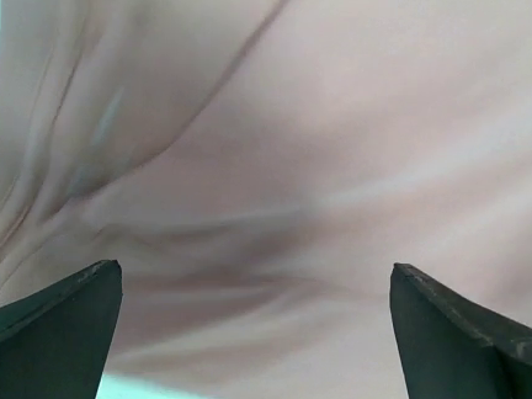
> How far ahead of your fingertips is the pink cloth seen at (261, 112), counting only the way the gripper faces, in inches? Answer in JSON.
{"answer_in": 2.5}
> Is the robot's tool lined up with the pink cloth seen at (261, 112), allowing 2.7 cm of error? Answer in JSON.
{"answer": true}
